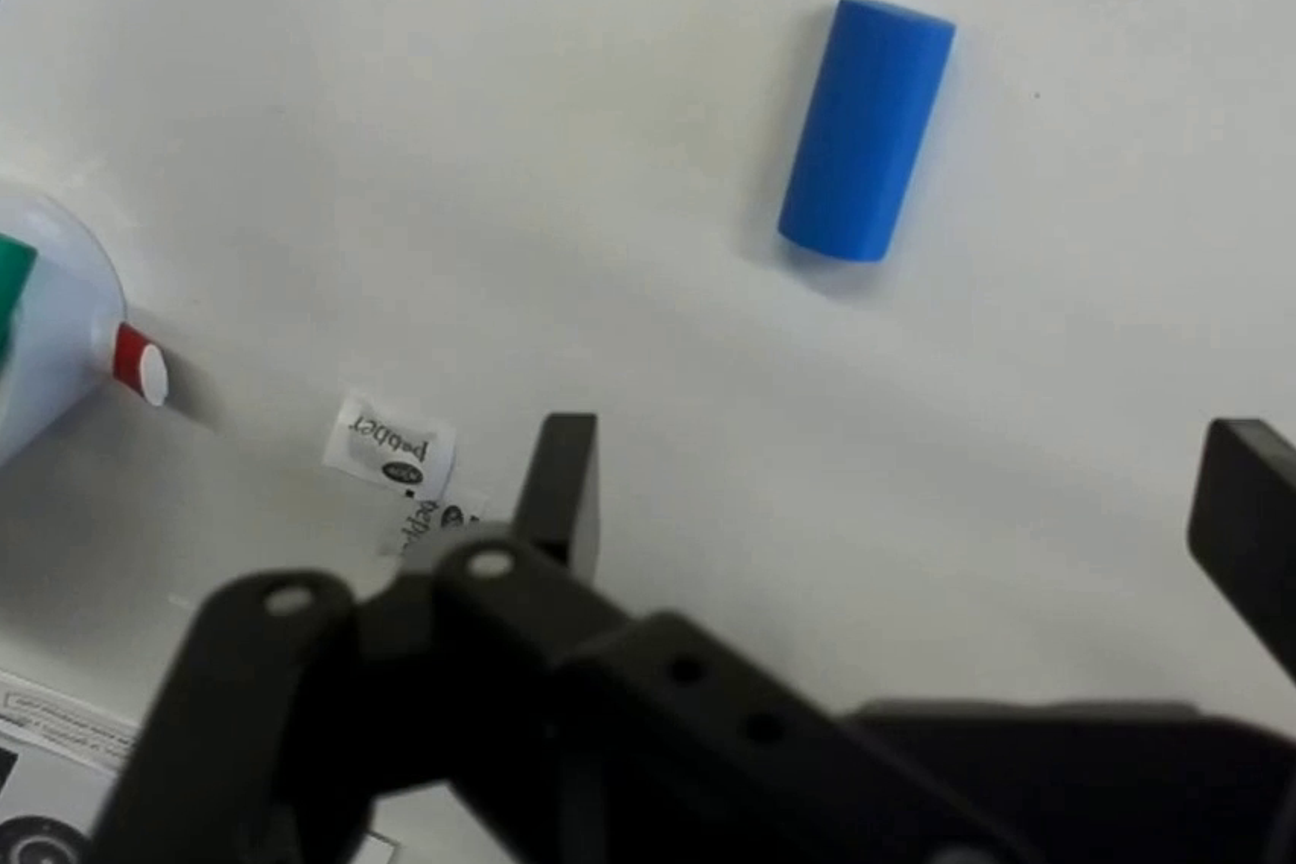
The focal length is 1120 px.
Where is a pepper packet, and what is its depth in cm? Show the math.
Pixel: (387, 451)
Endpoints: (333, 425), (450, 468)
Size in the image = sqrt((450 - 333)^2 + (468 - 425)^2) = 125 px
Real size ≈ 3.8 cm
Distance = focal length * real size / size in the image = 1120 * 3.8 / 125 = 34.0 cm
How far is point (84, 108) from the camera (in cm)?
31.6
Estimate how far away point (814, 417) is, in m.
0.326
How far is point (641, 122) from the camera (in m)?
0.300
